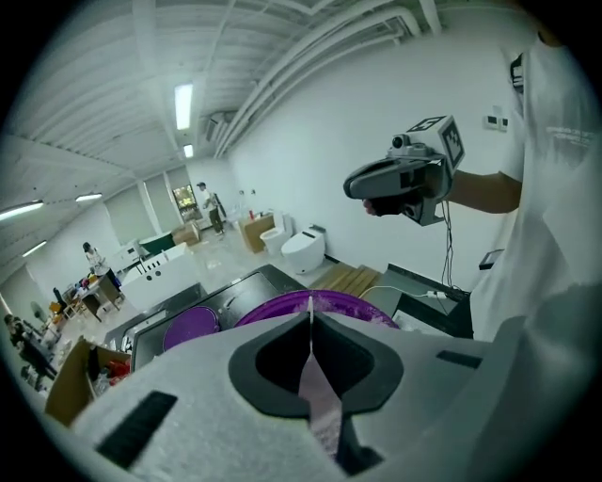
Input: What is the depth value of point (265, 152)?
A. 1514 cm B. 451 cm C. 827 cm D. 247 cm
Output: D
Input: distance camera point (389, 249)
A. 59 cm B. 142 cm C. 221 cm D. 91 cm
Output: B
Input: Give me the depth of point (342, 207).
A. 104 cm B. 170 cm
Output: B
